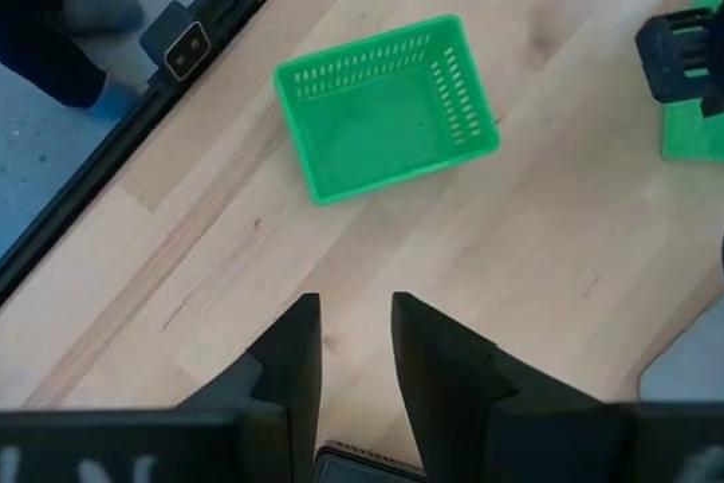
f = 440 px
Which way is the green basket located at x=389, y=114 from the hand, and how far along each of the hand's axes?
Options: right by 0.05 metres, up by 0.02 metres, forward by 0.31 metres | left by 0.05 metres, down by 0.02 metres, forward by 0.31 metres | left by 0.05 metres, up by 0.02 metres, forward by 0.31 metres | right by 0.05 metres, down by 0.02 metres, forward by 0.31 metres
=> right by 0.05 metres, up by 0.02 metres, forward by 0.31 metres
